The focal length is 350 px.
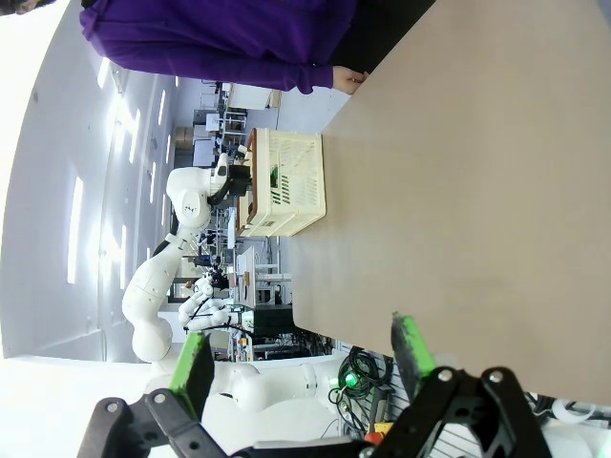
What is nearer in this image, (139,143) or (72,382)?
(72,382)

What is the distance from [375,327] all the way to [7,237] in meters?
2.308

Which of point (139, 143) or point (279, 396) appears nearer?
point (279, 396)

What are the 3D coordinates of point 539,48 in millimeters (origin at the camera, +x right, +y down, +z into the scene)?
(285, -229, 308)

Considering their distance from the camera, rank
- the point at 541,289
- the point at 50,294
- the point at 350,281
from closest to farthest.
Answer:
the point at 541,289, the point at 350,281, the point at 50,294

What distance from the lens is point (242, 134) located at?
16.168 feet

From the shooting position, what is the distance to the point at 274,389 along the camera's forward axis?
0.940 m

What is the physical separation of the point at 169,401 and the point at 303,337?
2.998 metres

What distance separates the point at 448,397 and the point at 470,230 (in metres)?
0.409

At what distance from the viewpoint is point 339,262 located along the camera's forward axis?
920 mm

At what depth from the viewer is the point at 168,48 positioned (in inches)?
25.98

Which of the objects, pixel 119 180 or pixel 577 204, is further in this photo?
pixel 119 180

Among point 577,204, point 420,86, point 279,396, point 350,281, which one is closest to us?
point 577,204

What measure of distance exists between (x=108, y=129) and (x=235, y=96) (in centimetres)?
148.3

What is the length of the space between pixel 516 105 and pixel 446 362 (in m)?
0.369

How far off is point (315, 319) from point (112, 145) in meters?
3.378

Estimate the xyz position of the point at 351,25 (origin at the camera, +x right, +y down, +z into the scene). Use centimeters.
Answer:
(11.0, -50.9, 72.5)

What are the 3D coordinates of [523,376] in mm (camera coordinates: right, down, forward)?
(254, 165, 325)

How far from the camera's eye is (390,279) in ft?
2.131

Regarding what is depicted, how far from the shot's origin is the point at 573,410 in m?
0.305

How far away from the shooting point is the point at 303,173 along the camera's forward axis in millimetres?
933

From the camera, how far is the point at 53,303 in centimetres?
220.3

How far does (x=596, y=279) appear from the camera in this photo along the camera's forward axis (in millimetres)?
251
